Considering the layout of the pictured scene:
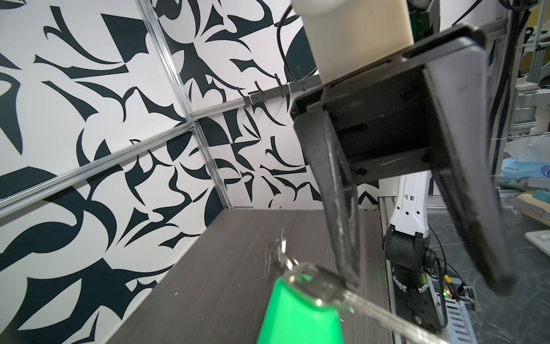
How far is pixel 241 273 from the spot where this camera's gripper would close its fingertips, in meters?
0.590

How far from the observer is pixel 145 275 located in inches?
26.02

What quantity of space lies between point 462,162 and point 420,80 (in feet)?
0.144

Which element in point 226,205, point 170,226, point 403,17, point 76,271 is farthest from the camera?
point 226,205

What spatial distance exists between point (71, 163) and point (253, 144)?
547 mm

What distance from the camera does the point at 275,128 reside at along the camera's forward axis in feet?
2.475

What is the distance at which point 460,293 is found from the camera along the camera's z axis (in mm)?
399

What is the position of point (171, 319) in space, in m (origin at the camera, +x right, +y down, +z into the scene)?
(-0.307, 0.402, 0.533)

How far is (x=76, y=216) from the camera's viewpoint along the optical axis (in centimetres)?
52.7

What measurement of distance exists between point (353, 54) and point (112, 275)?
822mm

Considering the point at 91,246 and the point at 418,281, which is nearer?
the point at 418,281

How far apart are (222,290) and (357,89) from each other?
2.112 ft

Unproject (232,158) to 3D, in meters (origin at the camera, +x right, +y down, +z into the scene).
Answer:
(-0.232, -0.025, 0.901)

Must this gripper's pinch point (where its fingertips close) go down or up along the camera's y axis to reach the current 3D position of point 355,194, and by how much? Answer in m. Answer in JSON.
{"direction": "up", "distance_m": 0.032}

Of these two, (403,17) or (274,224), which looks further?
(274,224)

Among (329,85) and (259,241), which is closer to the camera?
(329,85)

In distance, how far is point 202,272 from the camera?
0.653 metres

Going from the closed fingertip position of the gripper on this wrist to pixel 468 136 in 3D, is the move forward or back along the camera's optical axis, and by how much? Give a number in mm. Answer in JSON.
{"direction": "back", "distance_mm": 27}

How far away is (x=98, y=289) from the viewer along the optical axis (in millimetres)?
553

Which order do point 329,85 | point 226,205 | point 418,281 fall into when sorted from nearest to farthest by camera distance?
point 329,85, point 418,281, point 226,205

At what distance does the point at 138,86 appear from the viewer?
0.685 meters

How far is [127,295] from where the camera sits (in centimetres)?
61.0

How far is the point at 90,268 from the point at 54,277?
0.217 feet

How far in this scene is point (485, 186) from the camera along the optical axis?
0.199 ft

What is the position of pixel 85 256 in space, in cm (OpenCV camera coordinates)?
(-54.9, 23.9, 53.6)

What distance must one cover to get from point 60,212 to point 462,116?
0.787m

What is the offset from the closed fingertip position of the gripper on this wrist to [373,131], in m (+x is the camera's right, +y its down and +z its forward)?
(0.058, -0.070, 0.026)
